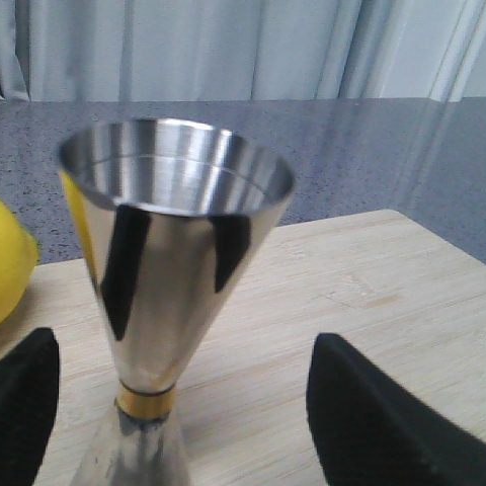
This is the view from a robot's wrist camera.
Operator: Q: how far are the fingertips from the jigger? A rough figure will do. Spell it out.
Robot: thirty-eight millimetres
